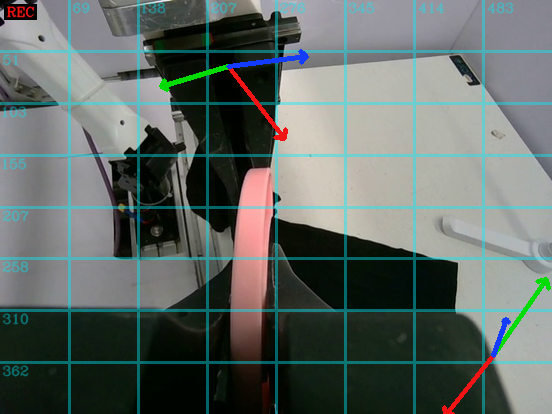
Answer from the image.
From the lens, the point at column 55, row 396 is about 2.9 cm away.
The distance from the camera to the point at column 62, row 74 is 38.9 cm.
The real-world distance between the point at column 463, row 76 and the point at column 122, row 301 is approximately 91.4 cm.
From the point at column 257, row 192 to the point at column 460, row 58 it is 100.4 cm.
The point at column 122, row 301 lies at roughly 51.3 cm from the camera.
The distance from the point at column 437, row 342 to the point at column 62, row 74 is 47.7 cm.
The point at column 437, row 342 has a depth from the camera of 3.3 cm.
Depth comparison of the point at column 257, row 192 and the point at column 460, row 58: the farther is the point at column 460, row 58.
